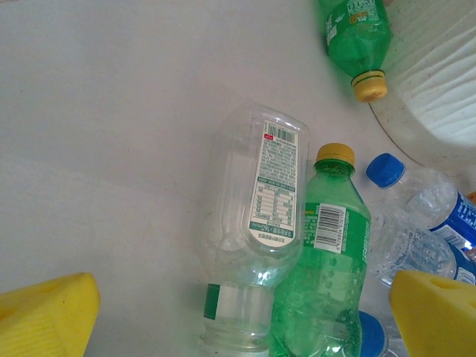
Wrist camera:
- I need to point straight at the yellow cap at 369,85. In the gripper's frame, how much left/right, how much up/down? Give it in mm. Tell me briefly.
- Shift 125 mm right and 31 mm up.
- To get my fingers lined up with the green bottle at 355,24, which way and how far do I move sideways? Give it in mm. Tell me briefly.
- It comes to 110 mm right.
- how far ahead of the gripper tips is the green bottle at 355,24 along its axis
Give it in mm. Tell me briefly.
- Roughly 248 mm ahead of the tips.
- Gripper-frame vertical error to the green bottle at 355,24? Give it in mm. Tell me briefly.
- I'd say 85 mm up.
